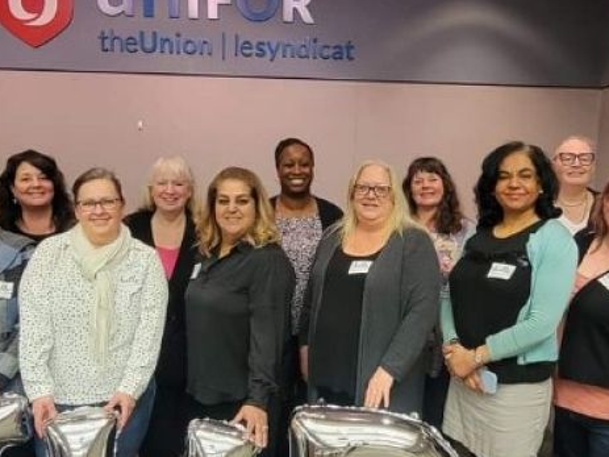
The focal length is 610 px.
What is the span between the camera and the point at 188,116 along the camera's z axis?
13.2 ft

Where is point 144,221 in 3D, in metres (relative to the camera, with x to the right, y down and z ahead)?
(-0.63, -0.02, 2.37)

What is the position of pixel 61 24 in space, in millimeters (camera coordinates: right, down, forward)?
(-1514, -1257, 3826)

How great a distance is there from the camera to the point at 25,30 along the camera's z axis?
3.80 metres

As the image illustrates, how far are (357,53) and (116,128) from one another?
165 centimetres

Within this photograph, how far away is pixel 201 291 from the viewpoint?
1.95 meters

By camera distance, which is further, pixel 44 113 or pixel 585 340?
pixel 44 113

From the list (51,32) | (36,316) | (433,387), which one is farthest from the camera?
(51,32)

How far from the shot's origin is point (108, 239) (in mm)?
1916

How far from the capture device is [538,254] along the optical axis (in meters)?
1.86

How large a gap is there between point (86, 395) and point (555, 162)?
2135mm

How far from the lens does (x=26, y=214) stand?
8.09 feet

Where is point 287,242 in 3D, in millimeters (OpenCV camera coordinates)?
(-76, 64, 2574)

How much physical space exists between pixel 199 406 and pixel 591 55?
3.66 meters

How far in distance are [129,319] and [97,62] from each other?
99.8 inches

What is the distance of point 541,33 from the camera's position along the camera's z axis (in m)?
4.27

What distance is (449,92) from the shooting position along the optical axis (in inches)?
167

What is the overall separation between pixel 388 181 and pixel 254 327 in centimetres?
62

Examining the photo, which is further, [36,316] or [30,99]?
[30,99]

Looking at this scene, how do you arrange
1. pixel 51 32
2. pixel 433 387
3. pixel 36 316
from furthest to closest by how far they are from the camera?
pixel 51 32
pixel 433 387
pixel 36 316

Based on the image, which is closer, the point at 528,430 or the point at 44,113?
the point at 528,430

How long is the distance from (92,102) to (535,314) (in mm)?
3104

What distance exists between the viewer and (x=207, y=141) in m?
4.04
